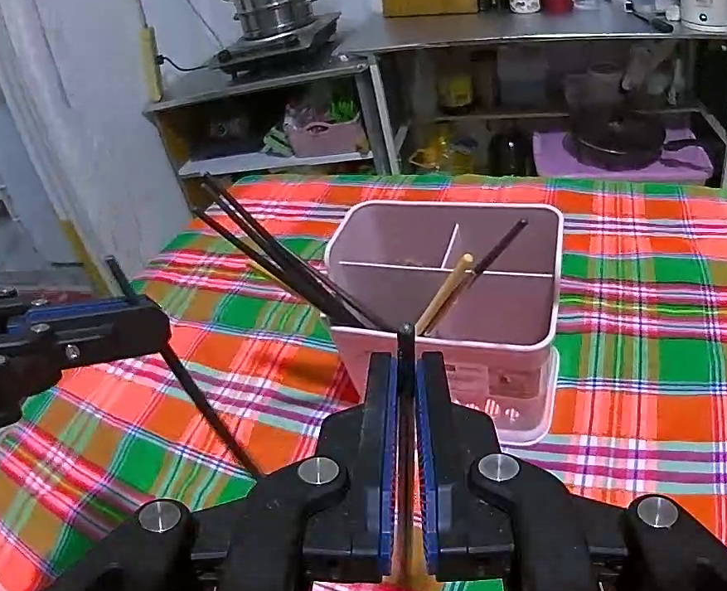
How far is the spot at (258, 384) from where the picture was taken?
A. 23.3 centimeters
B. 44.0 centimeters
B. 44.0 centimeters

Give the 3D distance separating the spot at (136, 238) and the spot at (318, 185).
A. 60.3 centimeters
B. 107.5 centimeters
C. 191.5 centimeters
B. 107.5 centimeters

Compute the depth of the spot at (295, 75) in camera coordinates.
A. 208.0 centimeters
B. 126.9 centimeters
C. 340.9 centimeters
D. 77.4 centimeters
B. 126.9 centimeters

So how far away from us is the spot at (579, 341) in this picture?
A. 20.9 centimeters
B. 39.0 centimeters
B. 39.0 centimeters

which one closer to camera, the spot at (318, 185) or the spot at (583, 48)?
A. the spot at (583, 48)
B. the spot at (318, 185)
B. the spot at (318, 185)

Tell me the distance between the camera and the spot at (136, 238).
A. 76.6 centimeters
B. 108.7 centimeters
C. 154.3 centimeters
C. 154.3 centimeters

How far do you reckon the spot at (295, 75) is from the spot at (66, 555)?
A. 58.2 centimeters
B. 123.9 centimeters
B. 123.9 centimeters

